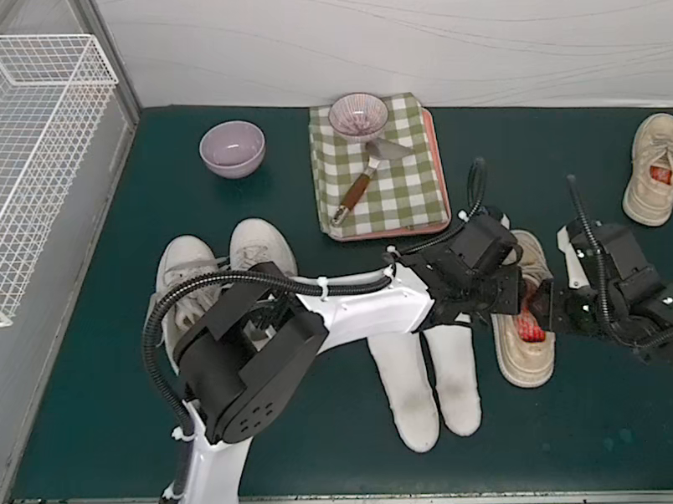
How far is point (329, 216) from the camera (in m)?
1.05
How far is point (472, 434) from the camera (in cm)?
83.5
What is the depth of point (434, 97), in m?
1.24
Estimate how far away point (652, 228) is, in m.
1.06
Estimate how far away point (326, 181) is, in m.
1.11
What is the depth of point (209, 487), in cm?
58.2
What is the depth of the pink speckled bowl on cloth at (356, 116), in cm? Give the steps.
Real size ≈ 11.9 cm
Endpoints: (326, 116), (387, 116)
Apparent size = 387 - 326 = 61 px
Focal length ≈ 610 px
Depth = focal length · real size / apparent size = 610 · 11.9 / 61 = 119.0 cm
